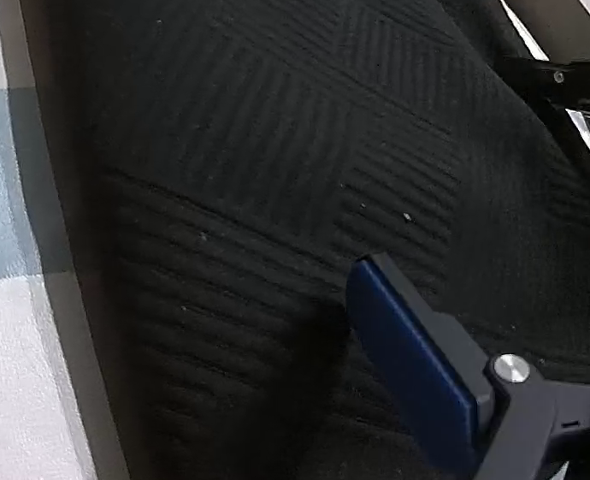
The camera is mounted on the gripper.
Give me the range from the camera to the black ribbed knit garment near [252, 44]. 17.7 cm
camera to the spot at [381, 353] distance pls 12.0 cm
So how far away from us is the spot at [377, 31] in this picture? 22.8 cm
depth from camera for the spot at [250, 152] 15.8 cm
